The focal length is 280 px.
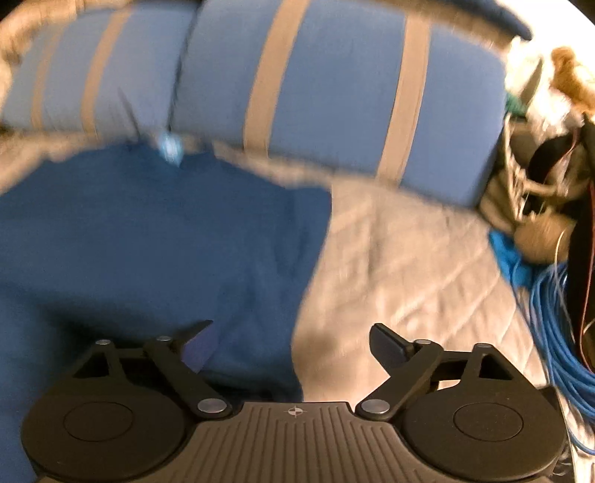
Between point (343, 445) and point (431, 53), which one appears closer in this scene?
point (343, 445)

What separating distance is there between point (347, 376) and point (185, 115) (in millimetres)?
482

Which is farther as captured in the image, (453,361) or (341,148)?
(341,148)

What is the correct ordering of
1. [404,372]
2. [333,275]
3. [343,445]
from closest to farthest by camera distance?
[343,445]
[404,372]
[333,275]

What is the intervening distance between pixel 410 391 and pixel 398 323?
0.166 m

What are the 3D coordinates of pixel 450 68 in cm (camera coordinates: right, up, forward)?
(24.7, 30.9, 31.7)

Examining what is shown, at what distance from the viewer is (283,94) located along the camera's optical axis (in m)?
0.378

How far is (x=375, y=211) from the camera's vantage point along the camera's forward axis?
32.9 cm

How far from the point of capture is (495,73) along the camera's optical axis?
308 millimetres

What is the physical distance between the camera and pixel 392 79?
34.2 centimetres

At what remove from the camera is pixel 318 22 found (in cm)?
32.1

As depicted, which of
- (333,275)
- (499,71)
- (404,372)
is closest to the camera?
(404,372)

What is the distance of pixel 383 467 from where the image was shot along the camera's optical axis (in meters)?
0.038

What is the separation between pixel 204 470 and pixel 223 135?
0.482 meters

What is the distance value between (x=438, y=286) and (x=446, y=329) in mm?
56

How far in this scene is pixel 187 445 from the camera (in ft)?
0.140

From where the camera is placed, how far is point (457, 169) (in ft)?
1.273

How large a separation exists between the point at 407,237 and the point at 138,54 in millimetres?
563

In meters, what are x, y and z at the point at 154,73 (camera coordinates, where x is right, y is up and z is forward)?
(-0.262, 0.347, 0.382)

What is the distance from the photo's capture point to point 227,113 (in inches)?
16.04

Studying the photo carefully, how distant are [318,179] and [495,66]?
1.307 ft

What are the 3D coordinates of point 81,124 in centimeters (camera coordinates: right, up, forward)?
(-46.9, 29.7, 41.8)

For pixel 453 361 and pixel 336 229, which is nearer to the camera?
pixel 453 361
